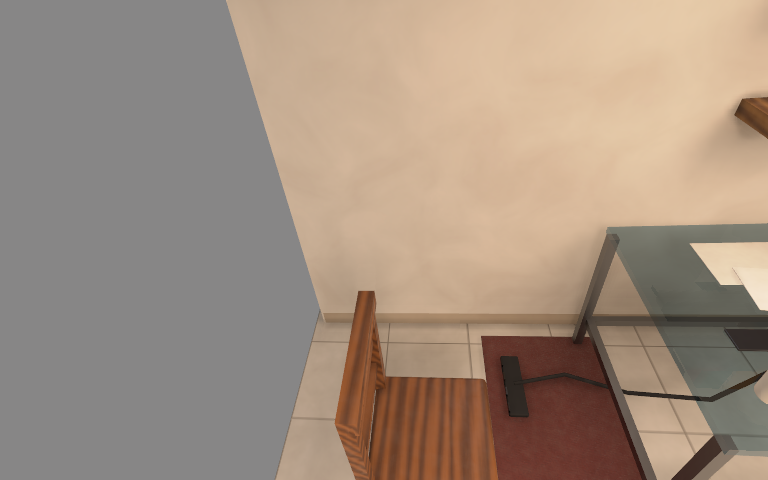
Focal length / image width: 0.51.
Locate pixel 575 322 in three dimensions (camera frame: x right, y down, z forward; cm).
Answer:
(106.9, 46.1, 222.8)

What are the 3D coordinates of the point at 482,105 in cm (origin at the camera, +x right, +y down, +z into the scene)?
(36.7, -50.1, 148.7)

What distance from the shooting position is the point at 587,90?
1.421m

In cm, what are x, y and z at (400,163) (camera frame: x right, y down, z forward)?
(6.9, -32.1, 167.4)

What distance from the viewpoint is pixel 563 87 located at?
1.421 meters

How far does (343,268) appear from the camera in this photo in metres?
2.108

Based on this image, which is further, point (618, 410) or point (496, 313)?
point (496, 313)

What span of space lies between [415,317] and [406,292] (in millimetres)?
218

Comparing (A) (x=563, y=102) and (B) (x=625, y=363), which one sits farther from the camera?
(B) (x=625, y=363)

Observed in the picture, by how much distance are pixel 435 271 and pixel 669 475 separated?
4.207 feet

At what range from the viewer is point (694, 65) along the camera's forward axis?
134.0cm

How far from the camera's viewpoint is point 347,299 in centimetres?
226.7

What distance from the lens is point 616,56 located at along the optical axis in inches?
52.84

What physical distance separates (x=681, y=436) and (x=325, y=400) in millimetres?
1625

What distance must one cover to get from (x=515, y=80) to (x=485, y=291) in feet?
3.620

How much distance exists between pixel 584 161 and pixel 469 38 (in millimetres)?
680

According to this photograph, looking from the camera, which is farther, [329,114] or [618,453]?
[618,453]

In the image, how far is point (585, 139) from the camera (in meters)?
1.539

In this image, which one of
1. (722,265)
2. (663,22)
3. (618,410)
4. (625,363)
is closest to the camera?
(663,22)

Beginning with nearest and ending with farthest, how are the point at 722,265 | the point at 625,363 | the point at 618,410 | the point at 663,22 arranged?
the point at 663,22, the point at 722,265, the point at 618,410, the point at 625,363

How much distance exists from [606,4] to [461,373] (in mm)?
1679

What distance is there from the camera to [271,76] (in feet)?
4.870

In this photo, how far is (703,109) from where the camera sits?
1.429 m
